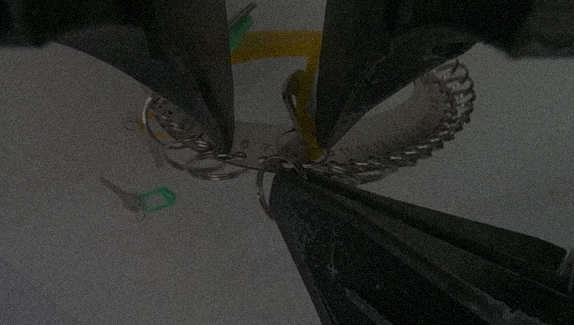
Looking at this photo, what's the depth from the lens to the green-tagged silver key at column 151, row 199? The estimated depth of the green-tagged silver key at column 151, row 199 from the camera is 466 mm.
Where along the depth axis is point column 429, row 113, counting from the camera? From the viewpoint of this photo, point column 429, row 113 is 175 mm away.
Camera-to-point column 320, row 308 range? The z-distance from the camera to point column 320, row 308 is 130 mm.
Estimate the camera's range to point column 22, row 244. From the viewpoint of this photo, point column 22, row 244 is 562 mm away.
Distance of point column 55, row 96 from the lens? Point column 55, row 96 is at a depth of 405 mm.
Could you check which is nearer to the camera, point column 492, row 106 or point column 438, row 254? For point column 492, row 106 versus point column 438, row 254, closer to the camera is point column 438, row 254.
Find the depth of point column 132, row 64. Point column 132, row 64 has a depth from the camera of 82 mm.
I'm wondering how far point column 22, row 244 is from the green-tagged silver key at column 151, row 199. The segment joining the green-tagged silver key at column 151, row 199 and point column 22, row 244 has a length of 232 mm.
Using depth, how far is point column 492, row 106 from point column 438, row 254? Going straight from point column 492, row 106 to point column 438, row 254 covers 271 mm.
